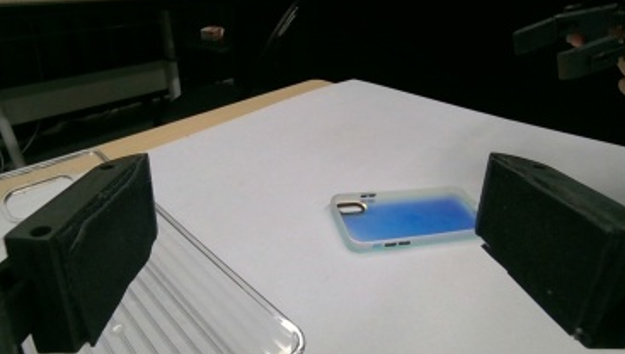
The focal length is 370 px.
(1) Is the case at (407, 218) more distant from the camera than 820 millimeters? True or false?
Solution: False.
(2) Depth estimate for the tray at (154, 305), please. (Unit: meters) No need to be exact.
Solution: 0.26
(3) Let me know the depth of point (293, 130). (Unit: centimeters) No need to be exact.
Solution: 53
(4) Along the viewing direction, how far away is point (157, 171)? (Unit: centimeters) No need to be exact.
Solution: 42
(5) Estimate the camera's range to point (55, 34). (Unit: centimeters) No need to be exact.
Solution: 160
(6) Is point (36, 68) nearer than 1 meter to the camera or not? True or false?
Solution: False.
